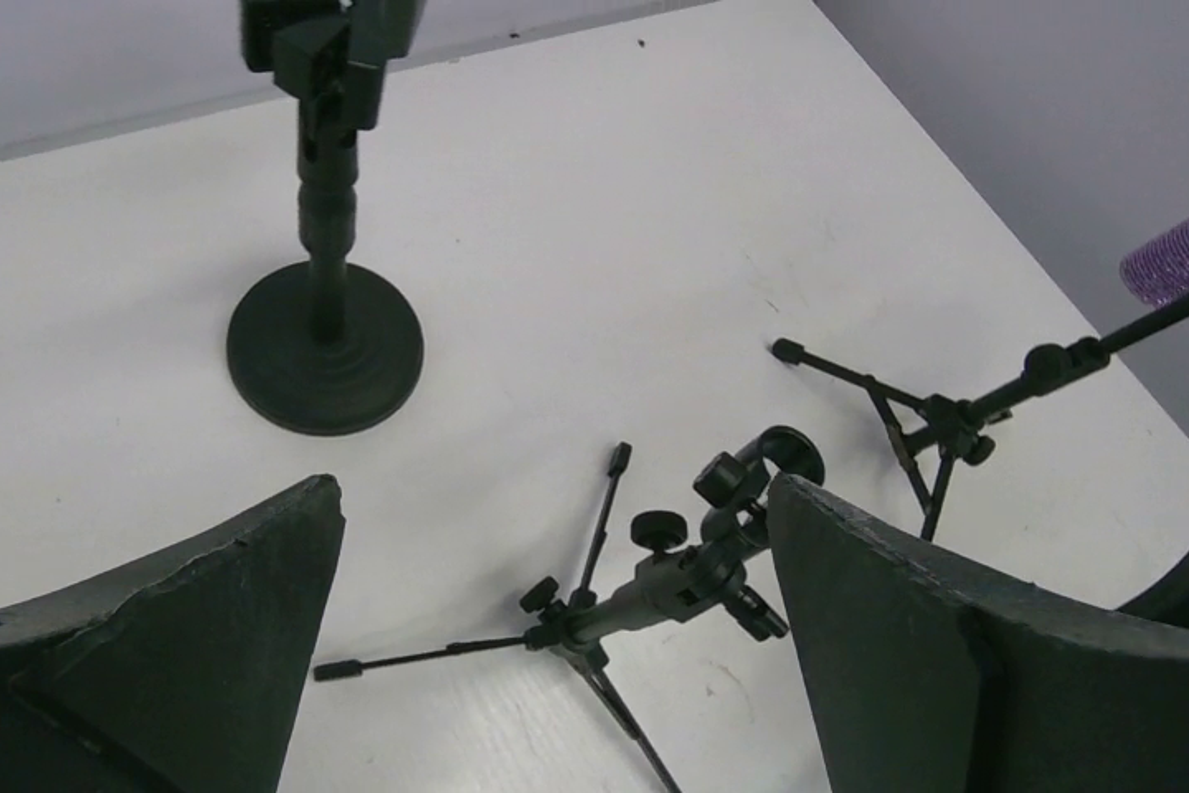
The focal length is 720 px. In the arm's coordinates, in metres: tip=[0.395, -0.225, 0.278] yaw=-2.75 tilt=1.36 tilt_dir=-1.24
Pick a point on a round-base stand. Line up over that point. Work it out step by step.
Round-base stand: at (326, 331)
Going straight down, the gripper lands at: (420, 655)
Offset right in the image ≈ -0.070 m
Offset up in the image ≈ 0.162 m
Image right, in the arm's axes = (cos(yaw), sin(yaw)) = (cos(-2.75), sin(-2.75)) = (-0.924, -0.382)
Image up, in the arm's axes = (-sin(yaw), cos(yaw)) = (0.382, -0.924)
Move = offset right * image right + offset up * image up = -0.070 * (-0.924, -0.382) + 0.162 * (0.382, -0.924) = (0.127, -0.123) m
Target = tip + move = (0.395, -0.225) + (0.127, -0.123) = (0.522, -0.348) m
Length of the move = sqrt(0.127^2 + (-0.123)^2) = 0.177 m
Lined up before the move (within 0.02 m)? 0.177 >= 0.02, so no
